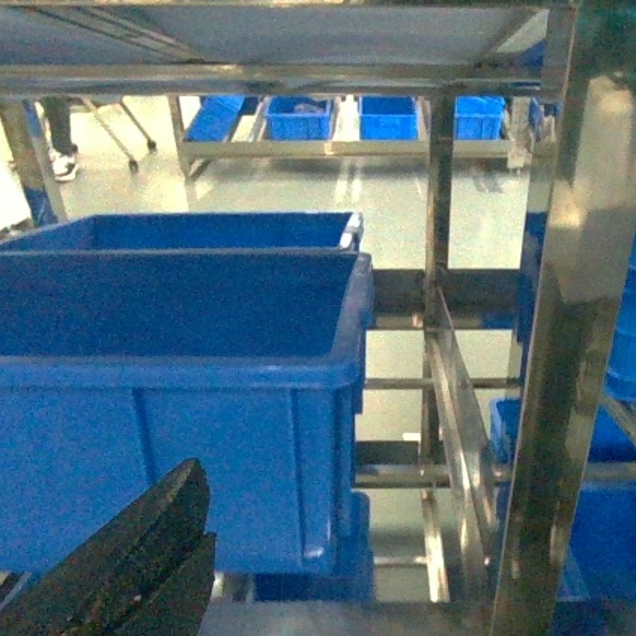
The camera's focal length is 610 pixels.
**Question:** Where does the blue box at pixel (x=32, y=403) sit laterally compared with the fingertips?
**Answer:** left: 24.8cm

**Question:** How deep is the blue box at pixel (x=32, y=403) relative to the fingertips, in the gripper's pointing direction?
**Answer:** about 23.5cm

